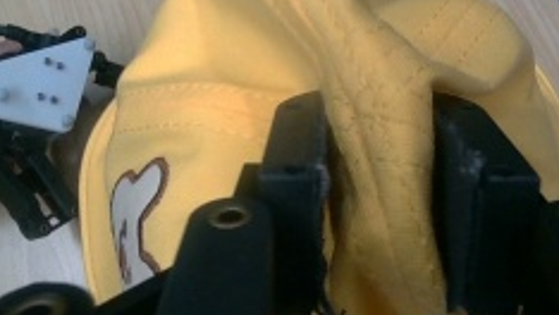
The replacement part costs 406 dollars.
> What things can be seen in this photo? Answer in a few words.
Yellow hat, black gripper, black-and-white mechanical device, pale wooden surface
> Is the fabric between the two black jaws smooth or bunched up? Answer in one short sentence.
The fabric is bunched up.
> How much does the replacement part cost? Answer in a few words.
406 dollars
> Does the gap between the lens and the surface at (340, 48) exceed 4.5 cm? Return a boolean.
true
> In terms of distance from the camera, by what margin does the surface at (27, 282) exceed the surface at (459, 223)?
around 30.4 cm
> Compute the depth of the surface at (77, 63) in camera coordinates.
around 30.5 cm
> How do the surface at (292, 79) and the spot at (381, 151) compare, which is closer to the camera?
the spot at (381, 151)
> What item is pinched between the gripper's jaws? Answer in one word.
Hat
